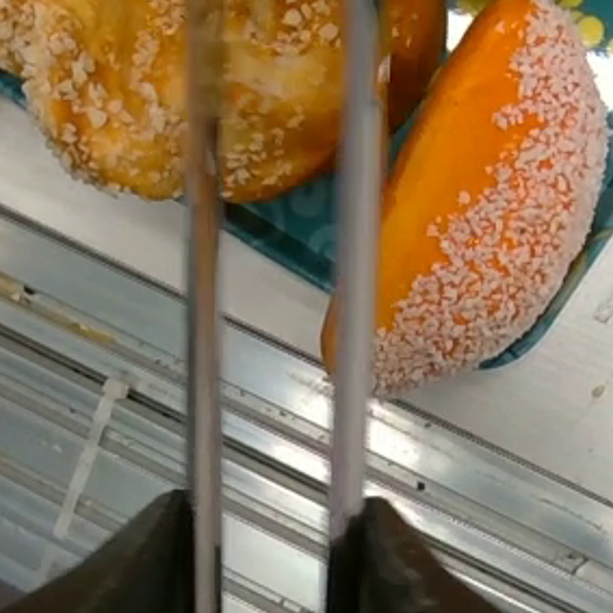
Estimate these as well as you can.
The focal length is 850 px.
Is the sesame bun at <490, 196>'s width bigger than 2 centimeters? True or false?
True.
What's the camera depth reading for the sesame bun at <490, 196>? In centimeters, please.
20.6
